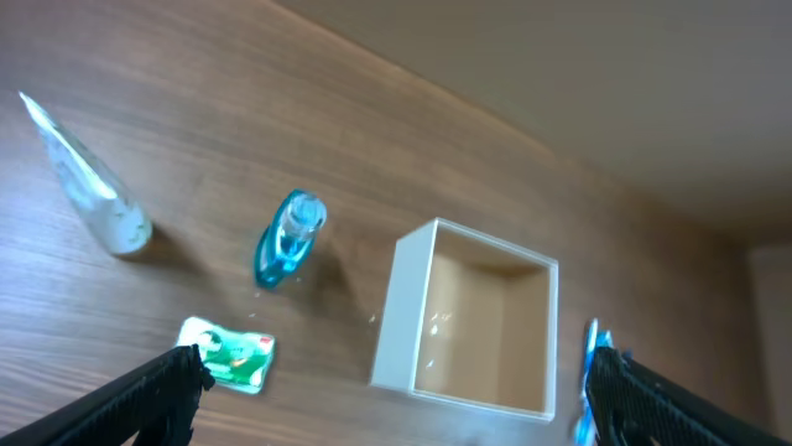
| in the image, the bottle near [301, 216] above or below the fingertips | Above |
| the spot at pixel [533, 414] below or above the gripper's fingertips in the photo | Below |
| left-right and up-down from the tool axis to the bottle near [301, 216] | Left: 7.4 cm, down: 6.0 cm |
